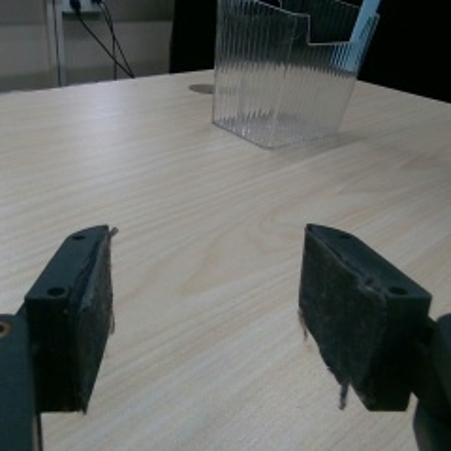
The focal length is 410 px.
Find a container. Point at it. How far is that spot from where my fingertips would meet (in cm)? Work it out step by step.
Where the fingertips would meet: at (209, 252), depth ≈ 11.4 cm
Container: at (288, 72), depth ≈ 31.1 cm
Forward = object depth − fingertip depth = 31.1 − 11.4 = 19.7 cm
Right of the fingertips ≈ 7.7 cm
Down from the fingertips ≈ -12.5 cm
Total distance = √(forward² + right² + down²) = √(19.7² + 7.7² + (-12.5)²) = 24.6 cm
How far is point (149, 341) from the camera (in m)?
0.167
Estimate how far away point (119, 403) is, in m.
0.143
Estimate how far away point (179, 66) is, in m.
1.473
